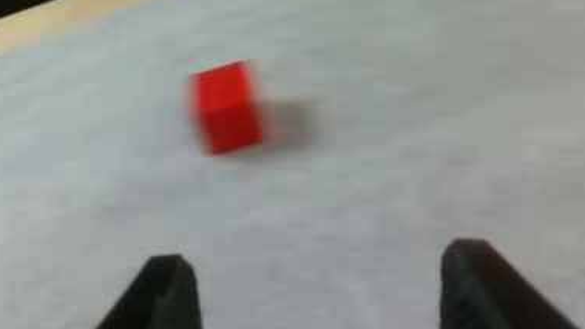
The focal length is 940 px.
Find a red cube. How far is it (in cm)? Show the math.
Pixel: (229, 107)
Opposite edges: (215, 68), (235, 150)
Span in the image = sqrt((235 - 215)^2 + (150 - 68)^2) = 84 px
Real span: about 5.4 cm
Distance from the camera = focal length * real span / span in the image = 940 * 5.4 / 84 = 60.4 cm
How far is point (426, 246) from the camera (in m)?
0.509
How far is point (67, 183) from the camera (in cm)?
62.0
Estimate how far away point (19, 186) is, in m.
0.631
